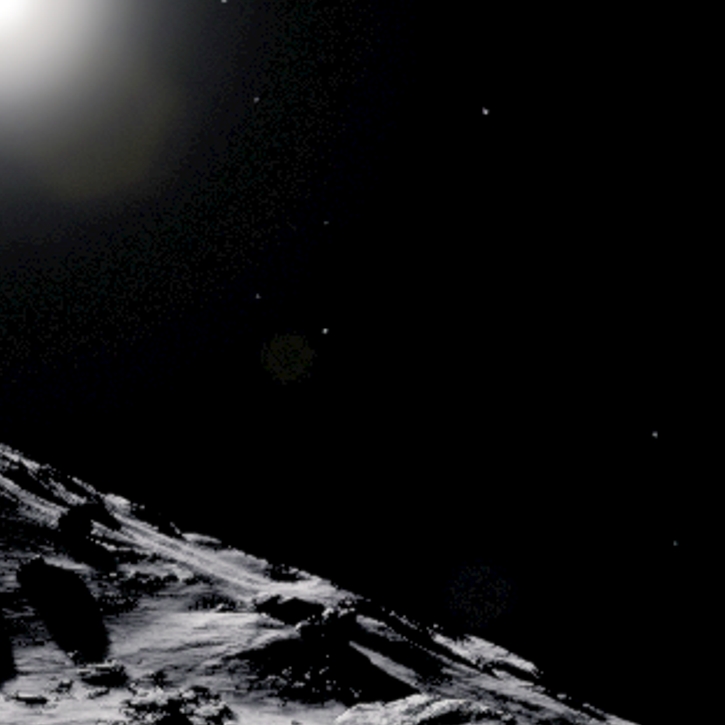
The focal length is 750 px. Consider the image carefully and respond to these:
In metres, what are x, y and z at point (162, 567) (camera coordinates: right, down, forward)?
(-18.88, 20.42, 68.14)

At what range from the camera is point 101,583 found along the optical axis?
5968 cm

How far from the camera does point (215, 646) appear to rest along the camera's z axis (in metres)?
48.1

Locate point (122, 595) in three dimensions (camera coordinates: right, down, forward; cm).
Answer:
(-1932, 1967, 5792)

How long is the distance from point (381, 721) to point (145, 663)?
16329 millimetres

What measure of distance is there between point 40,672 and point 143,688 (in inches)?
261

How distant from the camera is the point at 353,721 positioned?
38.7m

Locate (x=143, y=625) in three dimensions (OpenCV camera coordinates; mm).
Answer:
(-15940, 19963, 52026)

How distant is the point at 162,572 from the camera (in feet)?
217

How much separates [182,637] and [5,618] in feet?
39.8

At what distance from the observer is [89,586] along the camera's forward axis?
193 feet

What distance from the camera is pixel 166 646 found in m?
47.6

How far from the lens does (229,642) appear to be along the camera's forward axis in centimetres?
4883

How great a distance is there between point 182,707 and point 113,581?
25963mm

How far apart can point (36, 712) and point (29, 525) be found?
40506 mm

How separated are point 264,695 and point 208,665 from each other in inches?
218

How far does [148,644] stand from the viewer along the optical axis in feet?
157

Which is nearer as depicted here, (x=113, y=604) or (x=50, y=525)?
(x=113, y=604)

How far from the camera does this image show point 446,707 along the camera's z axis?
3947cm
